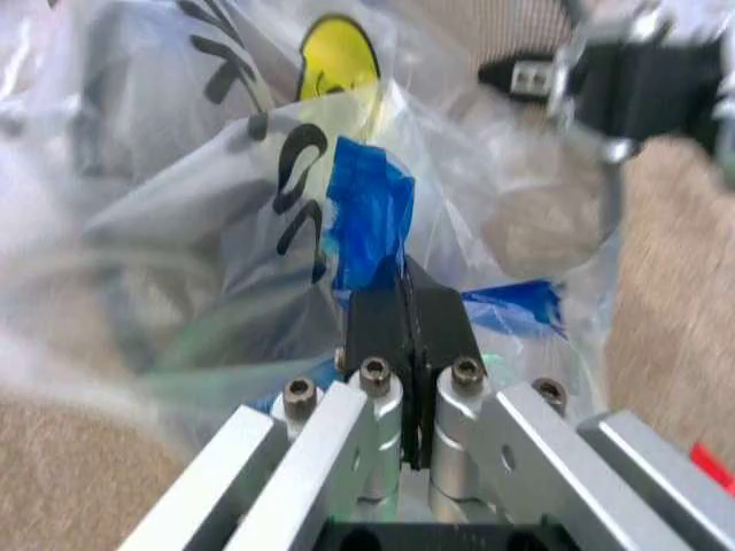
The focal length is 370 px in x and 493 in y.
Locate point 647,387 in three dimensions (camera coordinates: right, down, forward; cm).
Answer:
(34.2, 10.1, 45.4)

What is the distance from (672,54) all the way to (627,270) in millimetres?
435

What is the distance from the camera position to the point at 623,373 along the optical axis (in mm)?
456

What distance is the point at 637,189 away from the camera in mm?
523

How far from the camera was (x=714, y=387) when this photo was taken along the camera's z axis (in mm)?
456

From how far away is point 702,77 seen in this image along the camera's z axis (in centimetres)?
13.3

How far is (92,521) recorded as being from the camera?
1.308 ft

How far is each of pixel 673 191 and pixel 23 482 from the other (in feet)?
2.808

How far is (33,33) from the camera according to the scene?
0.288 meters

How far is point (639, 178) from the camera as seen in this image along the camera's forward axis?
52.9cm

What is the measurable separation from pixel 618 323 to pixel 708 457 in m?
0.142

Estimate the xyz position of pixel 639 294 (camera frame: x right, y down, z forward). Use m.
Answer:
(0.354, 0.017, 0.483)

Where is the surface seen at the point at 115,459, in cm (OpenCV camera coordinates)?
(-28.3, 15.5, 41.7)

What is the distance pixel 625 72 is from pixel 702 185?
1.793ft

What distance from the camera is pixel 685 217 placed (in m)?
0.514

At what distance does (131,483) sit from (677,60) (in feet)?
1.701

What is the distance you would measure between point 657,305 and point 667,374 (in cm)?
6.6

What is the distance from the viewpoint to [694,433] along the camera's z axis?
1.451 feet
